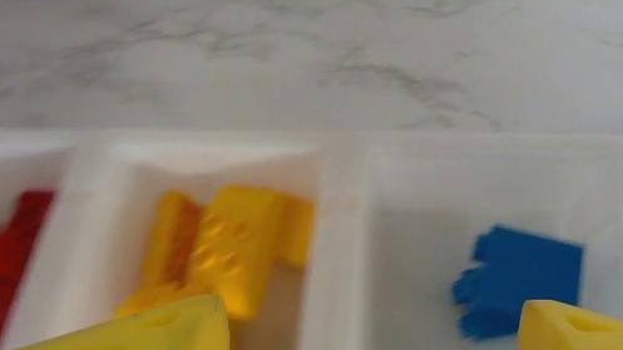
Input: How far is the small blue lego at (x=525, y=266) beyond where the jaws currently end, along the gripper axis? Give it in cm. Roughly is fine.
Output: 9
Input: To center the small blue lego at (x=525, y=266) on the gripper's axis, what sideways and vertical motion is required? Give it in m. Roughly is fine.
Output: 0.06 right, 0.06 down
